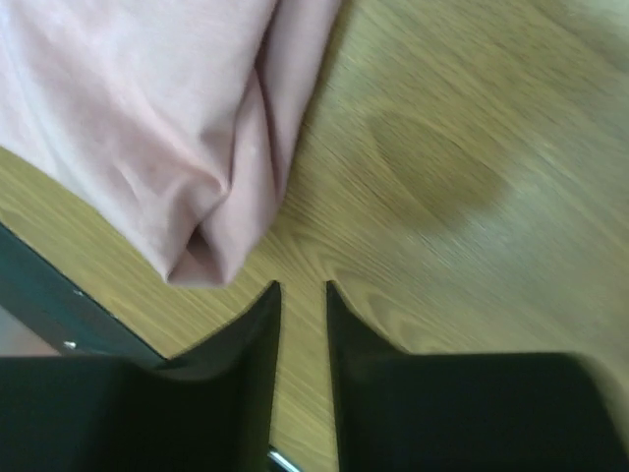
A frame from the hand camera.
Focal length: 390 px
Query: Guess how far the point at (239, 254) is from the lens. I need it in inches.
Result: Roughly 6.6 in.
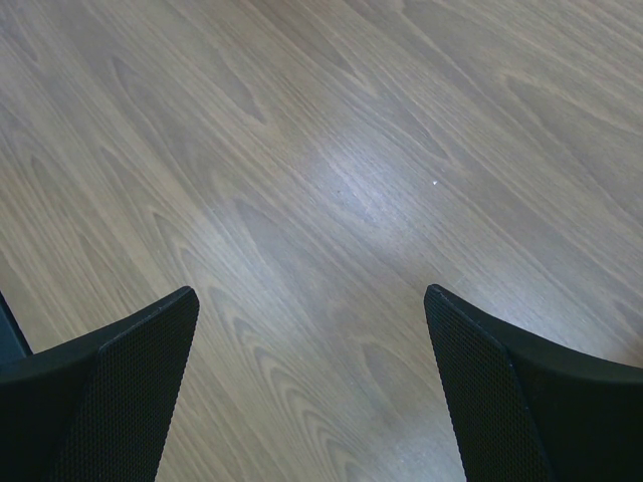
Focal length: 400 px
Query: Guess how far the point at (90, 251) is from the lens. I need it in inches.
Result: Roughly 14.7 in.
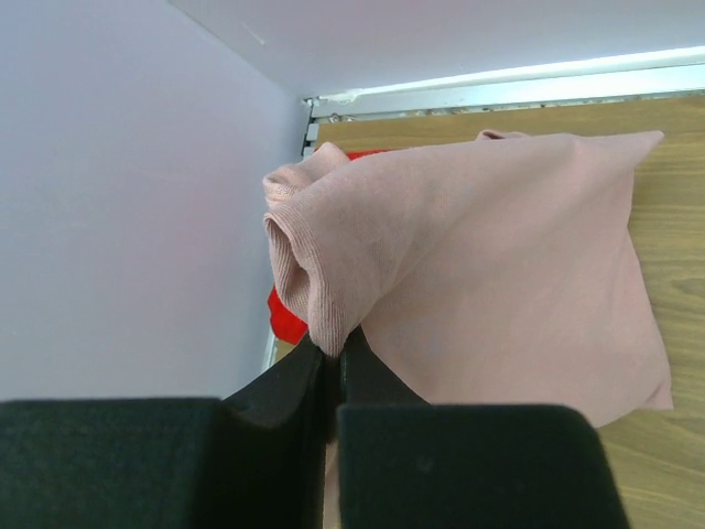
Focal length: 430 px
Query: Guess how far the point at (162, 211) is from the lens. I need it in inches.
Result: Roughly 16.0 in.
